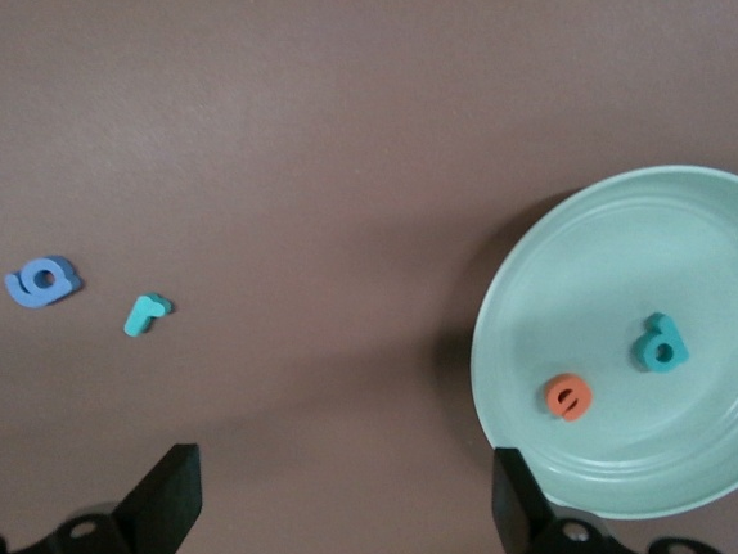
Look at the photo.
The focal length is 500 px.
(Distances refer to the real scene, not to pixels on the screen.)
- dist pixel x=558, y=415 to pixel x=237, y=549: 21.8 cm
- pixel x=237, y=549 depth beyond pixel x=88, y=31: 6.2 cm
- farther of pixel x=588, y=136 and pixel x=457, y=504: pixel x=457, y=504
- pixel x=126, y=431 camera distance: 30.0 cm
